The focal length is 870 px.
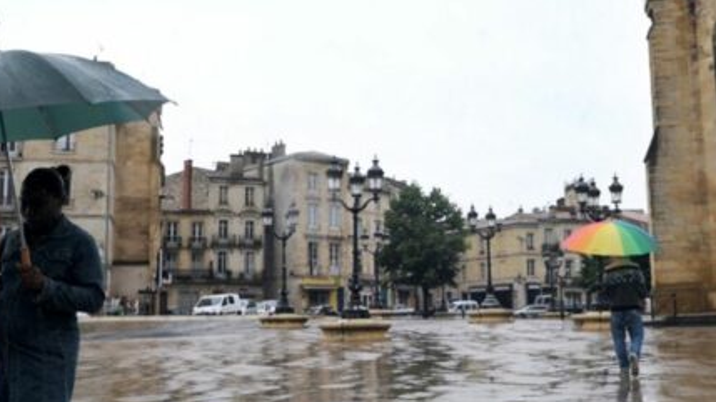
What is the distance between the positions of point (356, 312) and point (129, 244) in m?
36.0

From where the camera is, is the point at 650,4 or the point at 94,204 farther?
the point at 94,204

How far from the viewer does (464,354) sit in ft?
47.0

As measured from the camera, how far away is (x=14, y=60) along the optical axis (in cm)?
387

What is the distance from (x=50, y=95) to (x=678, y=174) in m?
27.6

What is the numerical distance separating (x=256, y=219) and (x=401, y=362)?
175 ft

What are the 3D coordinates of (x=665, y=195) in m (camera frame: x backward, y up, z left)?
(-28.56, 0.16, -10.34)

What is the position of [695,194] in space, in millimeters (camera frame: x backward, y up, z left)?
(-28456, 220, -11343)

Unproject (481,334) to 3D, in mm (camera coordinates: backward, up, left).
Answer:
(-21644, -3345, -3101)

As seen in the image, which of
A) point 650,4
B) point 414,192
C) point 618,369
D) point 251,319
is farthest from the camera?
point 414,192

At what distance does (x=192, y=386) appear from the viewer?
10216 millimetres

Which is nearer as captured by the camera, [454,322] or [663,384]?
[663,384]

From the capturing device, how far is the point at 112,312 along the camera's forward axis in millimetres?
45645

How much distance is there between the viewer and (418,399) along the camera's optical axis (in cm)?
828

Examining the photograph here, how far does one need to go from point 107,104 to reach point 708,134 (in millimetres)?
27262

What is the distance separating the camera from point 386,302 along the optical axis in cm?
7633

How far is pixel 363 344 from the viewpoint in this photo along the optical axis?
1755 centimetres

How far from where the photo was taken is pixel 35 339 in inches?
144

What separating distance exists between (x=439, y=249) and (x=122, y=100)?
2273 inches

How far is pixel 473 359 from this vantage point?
13.2 metres

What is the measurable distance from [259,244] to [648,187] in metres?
39.9

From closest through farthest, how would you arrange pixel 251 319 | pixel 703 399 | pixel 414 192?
1. pixel 703 399
2. pixel 251 319
3. pixel 414 192

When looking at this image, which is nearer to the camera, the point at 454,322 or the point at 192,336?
the point at 192,336
